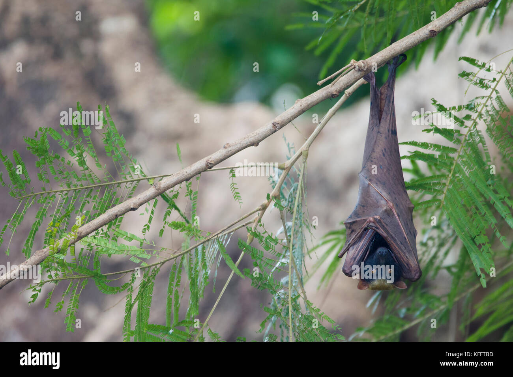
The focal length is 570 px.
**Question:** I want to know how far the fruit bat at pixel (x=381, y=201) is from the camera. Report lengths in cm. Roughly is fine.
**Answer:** The camera is 66 centimeters from the fruit bat at pixel (x=381, y=201).

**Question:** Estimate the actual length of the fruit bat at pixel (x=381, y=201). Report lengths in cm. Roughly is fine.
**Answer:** I'd guess 27 centimeters.

